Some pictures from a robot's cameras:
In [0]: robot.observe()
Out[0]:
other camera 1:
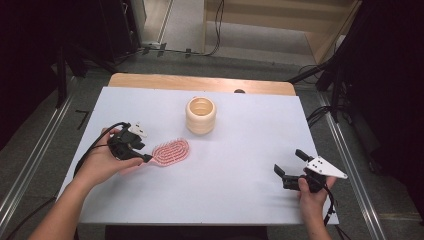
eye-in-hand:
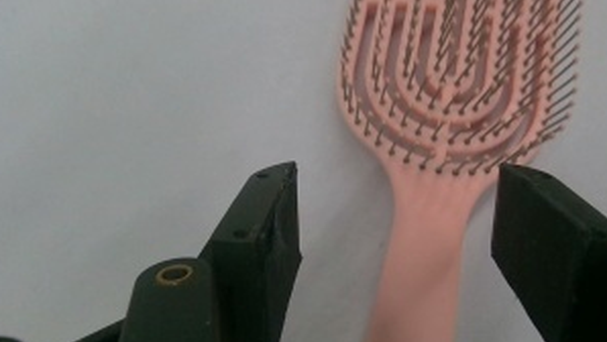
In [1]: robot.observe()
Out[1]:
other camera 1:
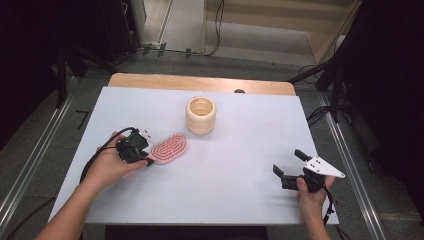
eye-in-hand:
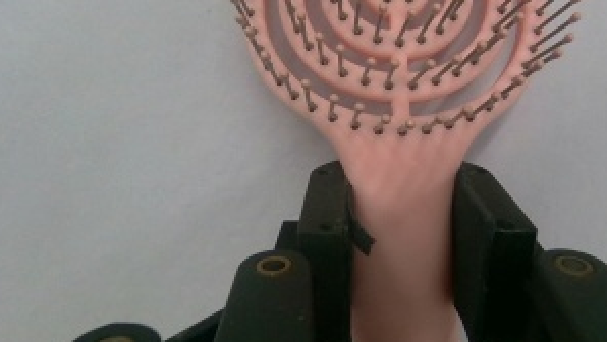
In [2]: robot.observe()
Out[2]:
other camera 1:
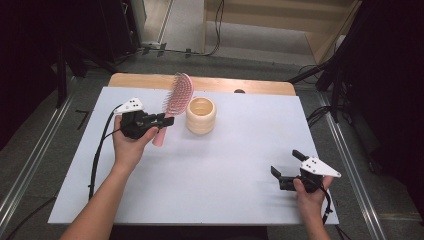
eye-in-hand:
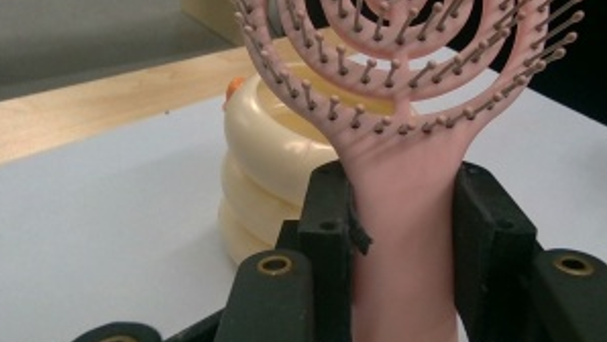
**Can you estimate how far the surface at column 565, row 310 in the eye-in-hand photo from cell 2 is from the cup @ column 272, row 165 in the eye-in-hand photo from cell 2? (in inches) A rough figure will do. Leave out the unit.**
6

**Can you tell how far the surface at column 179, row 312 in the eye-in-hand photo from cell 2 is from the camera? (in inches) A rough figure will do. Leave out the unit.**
9

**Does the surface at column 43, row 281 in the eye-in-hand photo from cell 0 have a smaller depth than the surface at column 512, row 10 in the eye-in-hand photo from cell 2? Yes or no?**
No

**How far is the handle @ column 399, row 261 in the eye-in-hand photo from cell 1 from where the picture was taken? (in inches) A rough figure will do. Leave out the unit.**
4

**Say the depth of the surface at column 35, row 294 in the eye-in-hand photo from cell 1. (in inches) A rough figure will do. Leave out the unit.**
5

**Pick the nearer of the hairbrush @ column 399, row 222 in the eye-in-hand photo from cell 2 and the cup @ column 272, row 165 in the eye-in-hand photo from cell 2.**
hairbrush

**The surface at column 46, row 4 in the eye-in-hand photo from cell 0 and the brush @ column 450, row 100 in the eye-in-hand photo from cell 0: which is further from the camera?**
surface at column 46, row 4 in the eye-in-hand photo from cell 0

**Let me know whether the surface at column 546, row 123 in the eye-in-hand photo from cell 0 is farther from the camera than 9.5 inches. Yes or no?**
No

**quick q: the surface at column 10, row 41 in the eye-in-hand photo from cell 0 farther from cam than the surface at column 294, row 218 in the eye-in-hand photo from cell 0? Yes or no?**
Yes

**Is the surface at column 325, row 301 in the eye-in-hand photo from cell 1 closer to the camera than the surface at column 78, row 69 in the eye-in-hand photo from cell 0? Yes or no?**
Yes

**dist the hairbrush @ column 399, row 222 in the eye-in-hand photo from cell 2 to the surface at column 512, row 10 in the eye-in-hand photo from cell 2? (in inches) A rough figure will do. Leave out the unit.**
2

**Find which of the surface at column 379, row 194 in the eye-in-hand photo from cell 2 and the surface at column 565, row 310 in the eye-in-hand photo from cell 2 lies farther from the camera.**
surface at column 379, row 194 in the eye-in-hand photo from cell 2

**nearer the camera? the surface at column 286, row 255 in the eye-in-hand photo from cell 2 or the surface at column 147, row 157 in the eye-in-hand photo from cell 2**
surface at column 286, row 255 in the eye-in-hand photo from cell 2

